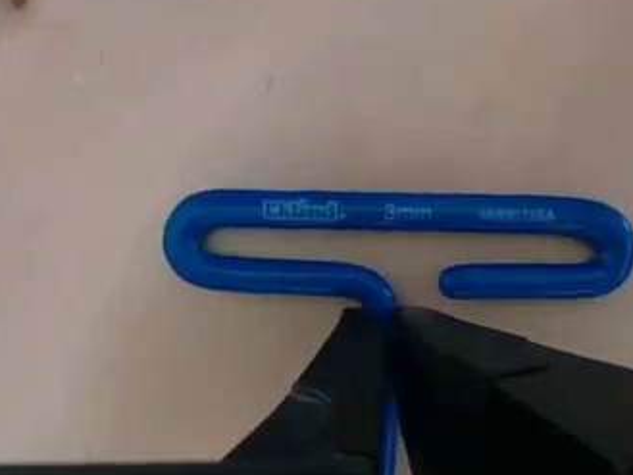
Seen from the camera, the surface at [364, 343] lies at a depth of 3 inches.
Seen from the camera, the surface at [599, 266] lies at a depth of 4 inches.
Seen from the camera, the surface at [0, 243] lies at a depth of 4 inches.
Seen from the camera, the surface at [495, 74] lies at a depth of 4 inches.
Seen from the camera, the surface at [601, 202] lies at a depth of 4 inches.
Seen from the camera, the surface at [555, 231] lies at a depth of 4 inches.
